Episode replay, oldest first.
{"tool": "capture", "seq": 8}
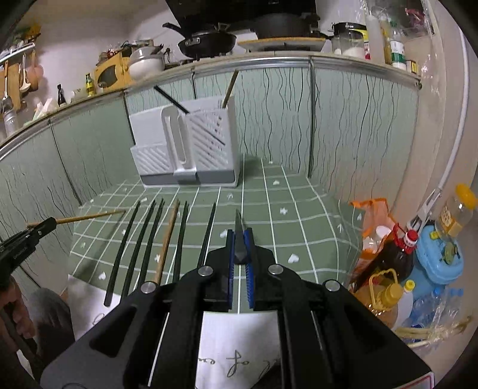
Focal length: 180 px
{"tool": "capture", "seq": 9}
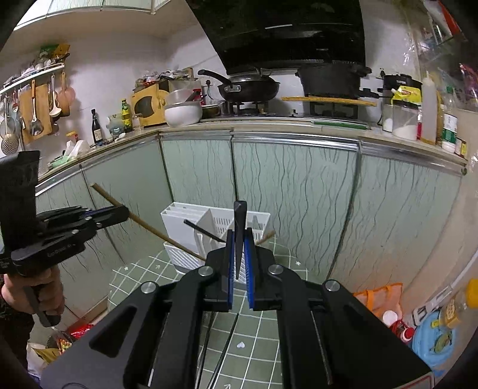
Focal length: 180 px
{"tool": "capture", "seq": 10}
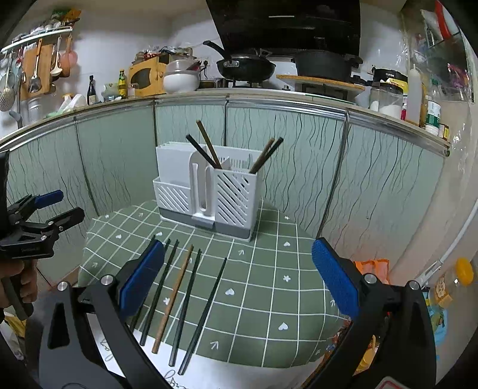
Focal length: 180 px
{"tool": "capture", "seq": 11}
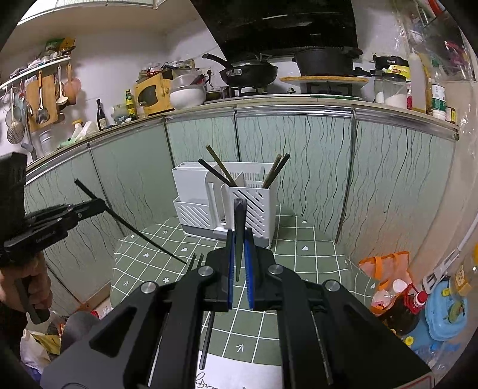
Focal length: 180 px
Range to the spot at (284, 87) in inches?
40.9
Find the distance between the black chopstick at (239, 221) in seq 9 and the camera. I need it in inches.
4.3
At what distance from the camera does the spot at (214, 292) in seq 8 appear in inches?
2.8
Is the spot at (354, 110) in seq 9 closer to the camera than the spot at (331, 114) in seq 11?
no
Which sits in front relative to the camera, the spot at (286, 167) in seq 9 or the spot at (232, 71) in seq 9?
spot at (286, 167) in seq 9
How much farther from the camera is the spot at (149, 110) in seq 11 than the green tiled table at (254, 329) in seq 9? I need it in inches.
32.7
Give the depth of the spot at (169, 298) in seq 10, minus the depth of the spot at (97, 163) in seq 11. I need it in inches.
-14.8
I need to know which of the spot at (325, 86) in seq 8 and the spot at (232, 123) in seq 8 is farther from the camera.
spot at (325, 86) in seq 8
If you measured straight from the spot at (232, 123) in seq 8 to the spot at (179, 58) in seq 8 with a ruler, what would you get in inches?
48.5
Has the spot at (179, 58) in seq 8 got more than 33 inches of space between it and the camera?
yes
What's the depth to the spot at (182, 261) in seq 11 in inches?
15.6
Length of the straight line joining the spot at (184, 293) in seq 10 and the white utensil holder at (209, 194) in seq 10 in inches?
7.9
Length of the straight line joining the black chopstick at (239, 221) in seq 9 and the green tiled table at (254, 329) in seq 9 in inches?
13.1
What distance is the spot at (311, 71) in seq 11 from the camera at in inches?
25.5
